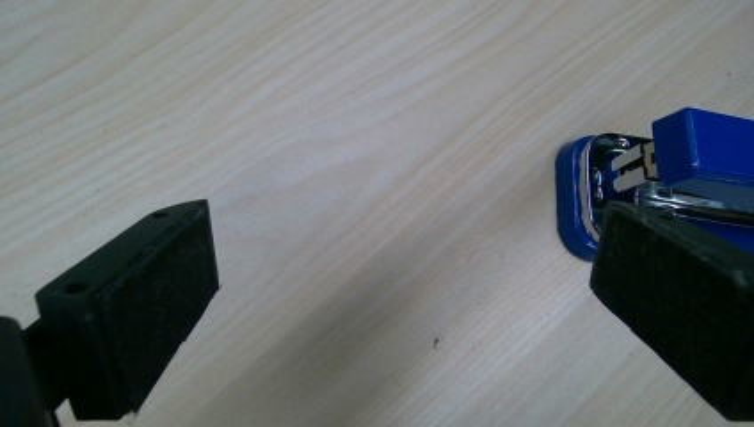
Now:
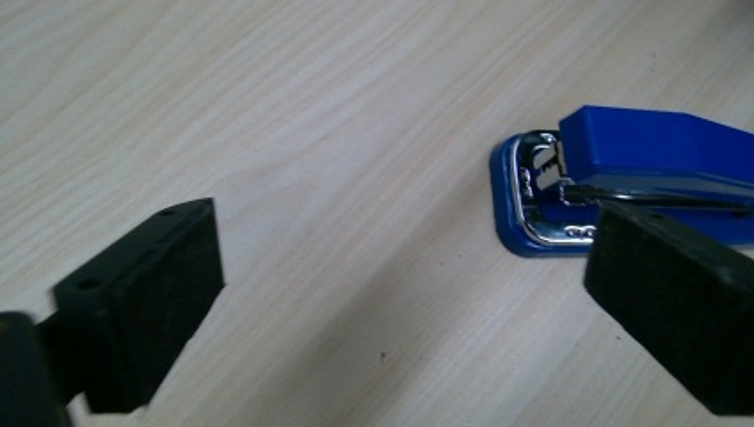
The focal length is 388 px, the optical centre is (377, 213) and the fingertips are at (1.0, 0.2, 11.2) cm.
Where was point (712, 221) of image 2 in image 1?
out of view
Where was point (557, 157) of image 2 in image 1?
[643, 159]
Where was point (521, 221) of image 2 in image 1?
[589, 222]
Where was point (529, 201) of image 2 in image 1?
[597, 204]
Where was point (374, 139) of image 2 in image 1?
[443, 125]
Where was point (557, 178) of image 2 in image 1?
[641, 181]
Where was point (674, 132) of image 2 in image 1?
out of view
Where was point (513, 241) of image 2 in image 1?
[575, 242]
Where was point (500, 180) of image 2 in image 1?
[567, 180]
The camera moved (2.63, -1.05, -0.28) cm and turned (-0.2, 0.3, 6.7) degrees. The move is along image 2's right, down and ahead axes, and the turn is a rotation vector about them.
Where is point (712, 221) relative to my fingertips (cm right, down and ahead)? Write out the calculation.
Match in image 1: out of view, so can't triangulate
Depth ≈ 17.3 cm
Right of the camera ≈ 15.1 cm
Down from the camera ≈ 0.3 cm
Offset = (right, down, depth) - fingertips = (15.1, 0.3, 17.3) - (1.0, 0.2, 11.2) = (14.1, 0.1, 6.1) cm
Between the fingers? no
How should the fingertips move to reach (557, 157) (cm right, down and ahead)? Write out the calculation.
Match in image 1: (643, 159)
Lens distortion: small
Without the rotation = (643, 159) rotated by (0.2, -0.3, -6.7) degrees = (632, 127)
Disparity in x = 632 - 557 = 75 px
Pixels from centre = 632 - 377 = 255 px
Depth = (focal length × move right - pixels from centre × move ahead) / disparity = (388 × 2.63 - 255 × (-0.28)) / 75 = (1020.44 - (-71.4)) / 75 = 1091.84 / 75 = 14.6 cm
Right of the camera = (x - centre x) × depth / focal length = (557 - 377) × 14.6 / 388 = 6.8 cm
Down from the camera = (y - centre y) × depth / focal length = (157 - 213) × 14.6 / 388 = -2.1 cm
Offset = (right, down, depth) - fingertips = (6.8, -2.1, 14.6) - (1.0, 0.2, 11.2) = (5.8, -2.3, 3.4) cm
Between the fingers? no
